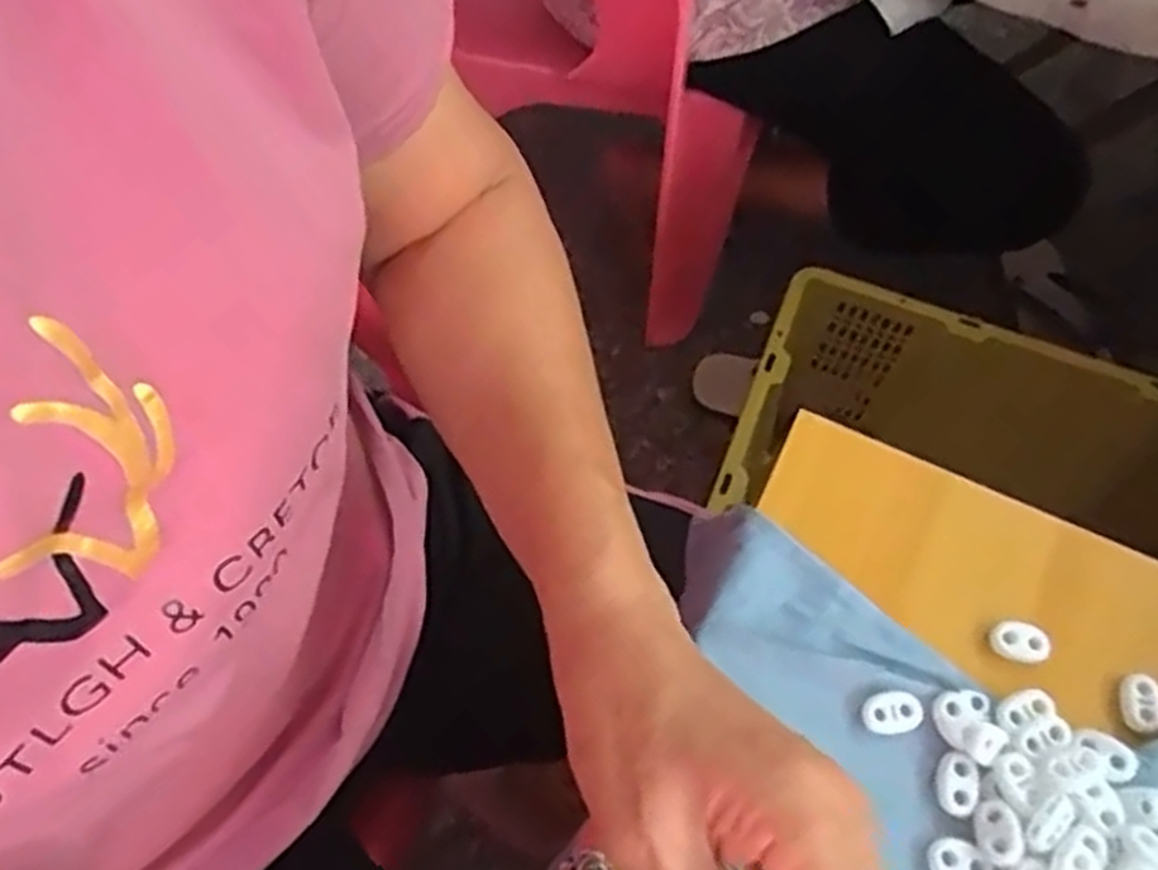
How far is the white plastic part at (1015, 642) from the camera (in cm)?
37.3
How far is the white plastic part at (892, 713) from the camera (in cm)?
35.4
